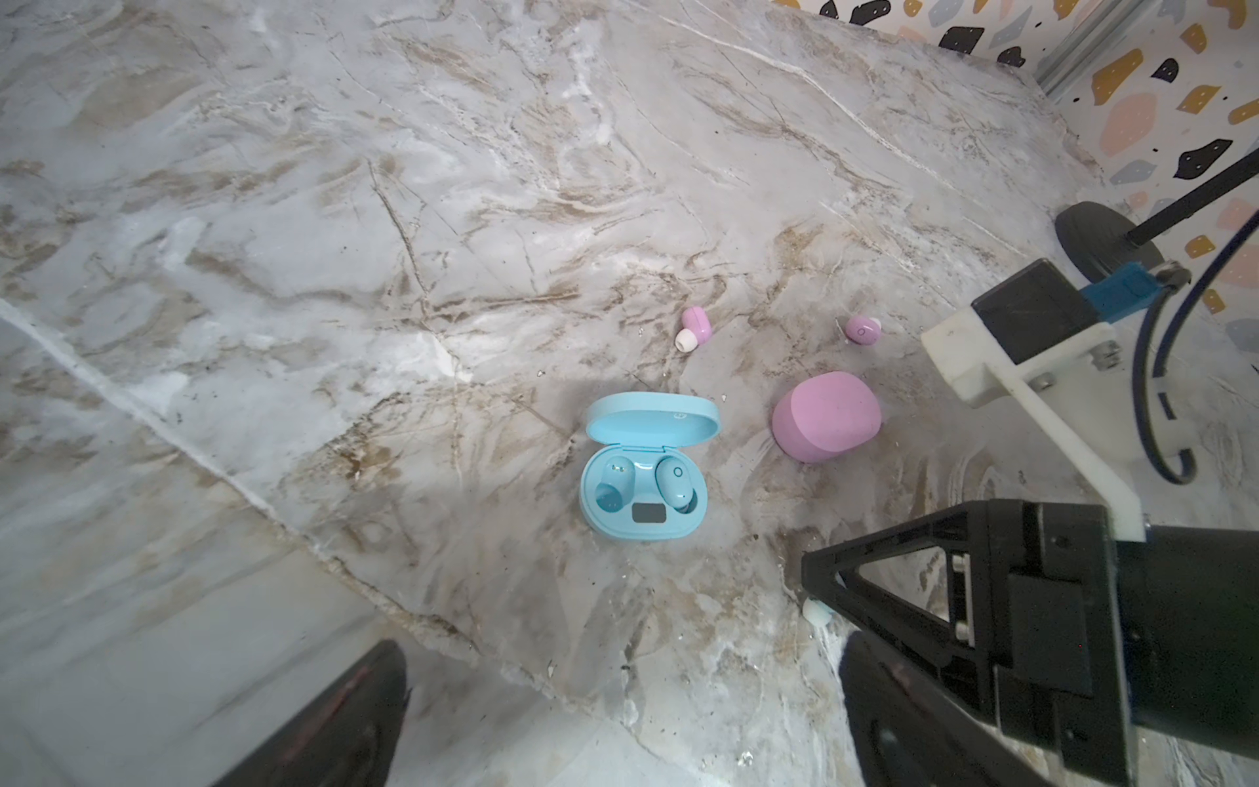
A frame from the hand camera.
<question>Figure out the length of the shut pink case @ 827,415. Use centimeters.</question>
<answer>Around 6.2 centimeters.</answer>
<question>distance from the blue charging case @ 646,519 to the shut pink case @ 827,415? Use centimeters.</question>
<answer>Around 11.3 centimeters.</answer>
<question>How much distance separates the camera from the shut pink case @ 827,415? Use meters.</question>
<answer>Around 0.231 meters.</answer>
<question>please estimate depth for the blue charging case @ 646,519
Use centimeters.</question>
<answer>Around 19.2 centimeters.</answer>
